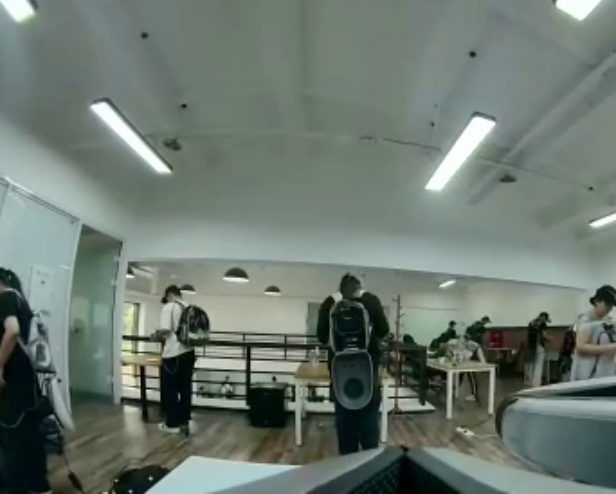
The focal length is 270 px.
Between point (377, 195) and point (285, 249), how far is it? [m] 1.57 m.
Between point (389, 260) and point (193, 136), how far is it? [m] 3.15 m.
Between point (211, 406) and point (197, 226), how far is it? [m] 2.56 m.
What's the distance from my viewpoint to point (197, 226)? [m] 4.17 m.
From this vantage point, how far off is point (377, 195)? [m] 4.11 m.
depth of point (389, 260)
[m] 3.78 m.
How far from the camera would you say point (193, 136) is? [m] 3.75 m.
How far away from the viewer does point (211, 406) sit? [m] 3.62 m.
